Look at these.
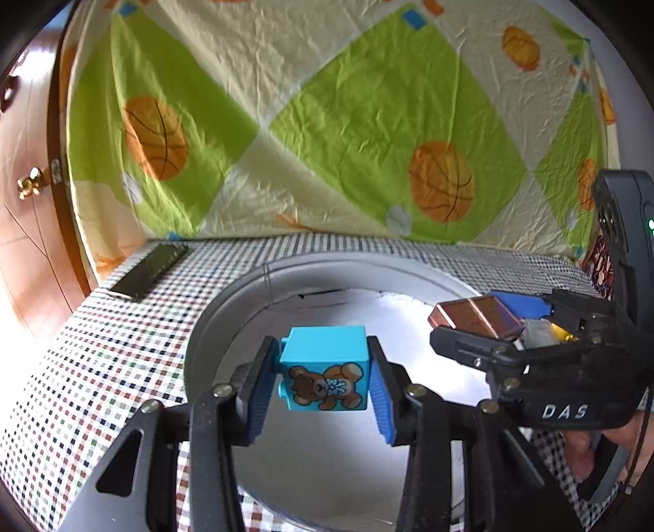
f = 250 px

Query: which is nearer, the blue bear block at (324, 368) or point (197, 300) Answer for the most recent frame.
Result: The blue bear block at (324, 368), I think.
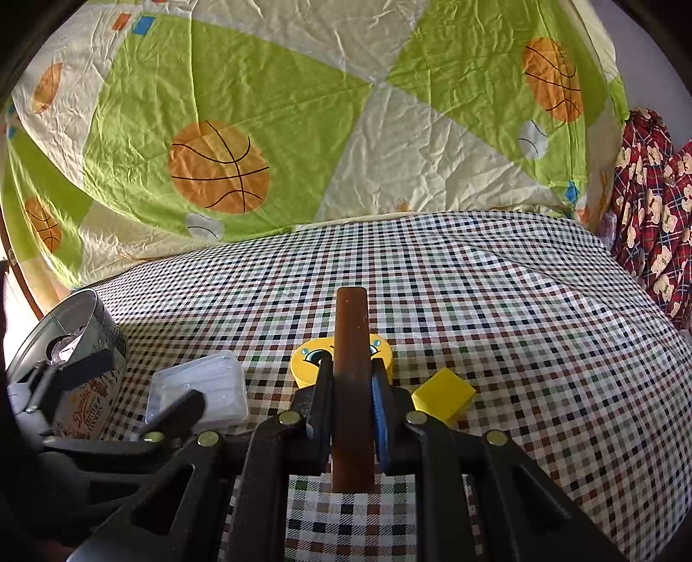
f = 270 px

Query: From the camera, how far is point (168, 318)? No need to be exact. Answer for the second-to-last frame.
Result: Approximately 26 centimetres.
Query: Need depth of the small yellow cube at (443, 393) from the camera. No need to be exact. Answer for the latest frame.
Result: 13 centimetres, roughly.
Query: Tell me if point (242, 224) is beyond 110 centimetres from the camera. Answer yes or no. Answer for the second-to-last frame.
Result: No
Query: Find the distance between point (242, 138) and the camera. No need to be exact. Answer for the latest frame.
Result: I'd say 29 centimetres.
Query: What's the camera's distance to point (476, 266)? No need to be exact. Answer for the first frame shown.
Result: About 41 centimetres.
